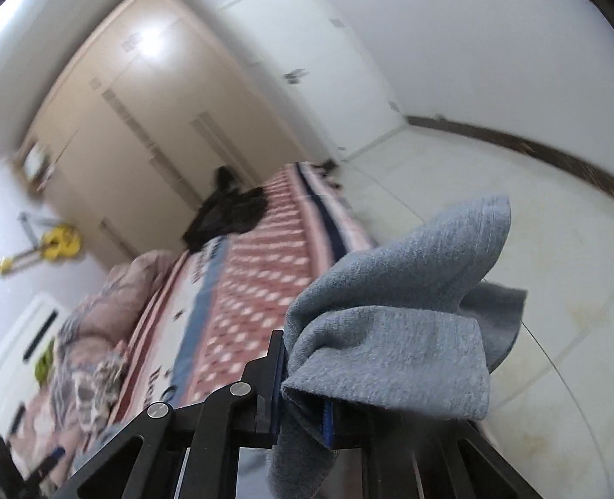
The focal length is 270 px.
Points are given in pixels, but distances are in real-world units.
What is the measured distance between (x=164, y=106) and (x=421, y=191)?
182.2cm

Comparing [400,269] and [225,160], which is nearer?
[400,269]

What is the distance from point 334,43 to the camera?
192.3cm

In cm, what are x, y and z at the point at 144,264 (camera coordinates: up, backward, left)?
(-5.6, -105.1, 73.7)

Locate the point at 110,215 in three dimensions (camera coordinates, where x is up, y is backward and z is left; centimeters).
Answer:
(33.6, -183.8, 169.0)

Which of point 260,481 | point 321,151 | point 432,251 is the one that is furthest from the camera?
point 321,151

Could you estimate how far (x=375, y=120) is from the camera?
234.8 cm

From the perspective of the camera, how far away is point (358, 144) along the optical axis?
8.050 feet

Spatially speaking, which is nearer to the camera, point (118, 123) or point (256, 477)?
point (256, 477)

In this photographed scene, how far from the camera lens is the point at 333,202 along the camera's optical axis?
640 mm

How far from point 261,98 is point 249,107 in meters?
0.107

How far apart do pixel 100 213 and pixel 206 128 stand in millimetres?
1219

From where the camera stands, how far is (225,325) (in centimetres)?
47.2

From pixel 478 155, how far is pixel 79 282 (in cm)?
323.5

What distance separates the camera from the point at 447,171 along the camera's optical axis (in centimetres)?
138.2

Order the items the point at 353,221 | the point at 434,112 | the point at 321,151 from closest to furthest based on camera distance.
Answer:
1. the point at 353,221
2. the point at 434,112
3. the point at 321,151

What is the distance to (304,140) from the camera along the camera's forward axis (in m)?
2.367

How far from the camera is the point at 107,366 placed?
0.595 meters

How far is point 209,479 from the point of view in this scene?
3.8 centimetres

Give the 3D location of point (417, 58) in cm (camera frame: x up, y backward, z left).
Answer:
(138.8, -143.1, -79.8)

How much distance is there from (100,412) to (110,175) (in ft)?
6.275

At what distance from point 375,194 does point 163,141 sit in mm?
1566

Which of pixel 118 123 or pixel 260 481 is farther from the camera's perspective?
pixel 118 123
